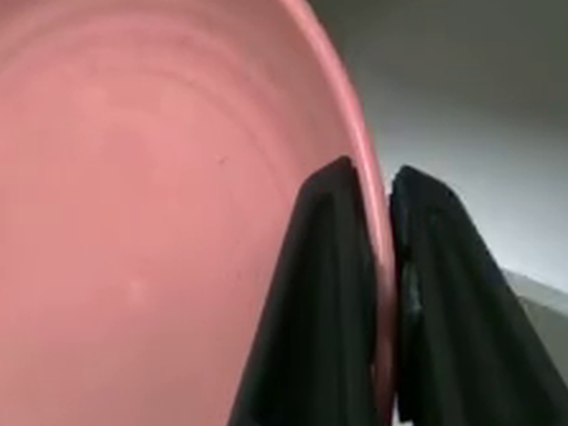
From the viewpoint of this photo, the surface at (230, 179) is 145 mm away.
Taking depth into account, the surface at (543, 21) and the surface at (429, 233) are 349 mm apart.
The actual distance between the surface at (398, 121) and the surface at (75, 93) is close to 251 mm.
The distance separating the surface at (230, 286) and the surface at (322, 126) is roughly 33 mm.
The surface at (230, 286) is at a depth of 143 mm.
